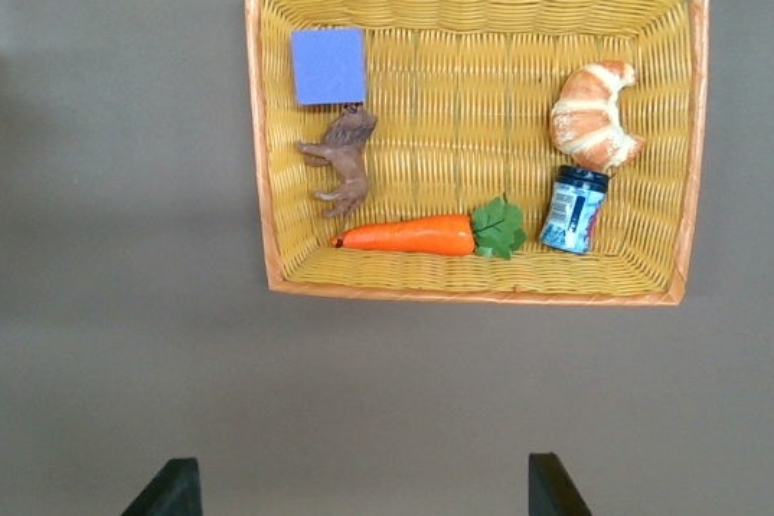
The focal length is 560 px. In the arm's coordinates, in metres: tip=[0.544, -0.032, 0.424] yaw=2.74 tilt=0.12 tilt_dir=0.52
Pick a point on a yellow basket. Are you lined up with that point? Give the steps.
Yellow basket: at (264, 129)
Spot straight below the gripper: (418, 236)
Error right in the image ≈ -0.135 m
Error up in the image ≈ 0.105 m
Image right, in the arm's axes = (cos(yaw), sin(yaw)) = (cos(2.74), sin(2.74)) = (-0.920, 0.391)
Image up, in the arm's axes = (-sin(yaw), cos(yaw)) = (-0.391, -0.920)
Move = error right * image right + error up * image up = -0.135 * (-0.920, 0.391) + 0.105 * (-0.391, -0.920) = (0.083, -0.149) m
New position = tip + move = (0.544, -0.032) + (0.083, -0.149) = (0.627, -0.181) m
Distance to move = sqrt(0.083^2 + (-0.149)^2) = 0.171 m
Lined up (within 0.02 m)? 0.171 >= 0.02, so no
